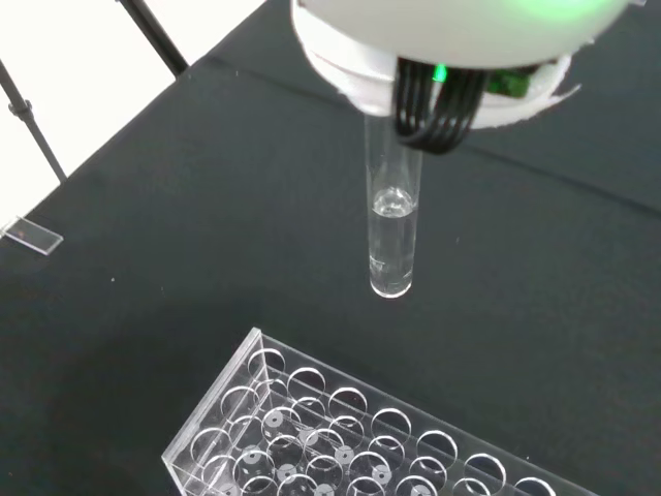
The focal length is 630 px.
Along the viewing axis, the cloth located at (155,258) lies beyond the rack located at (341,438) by 0.091 m.
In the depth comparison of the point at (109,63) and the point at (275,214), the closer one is the point at (275,214).
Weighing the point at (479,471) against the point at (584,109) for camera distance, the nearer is the point at (479,471).
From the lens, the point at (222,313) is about 0.426 m away.
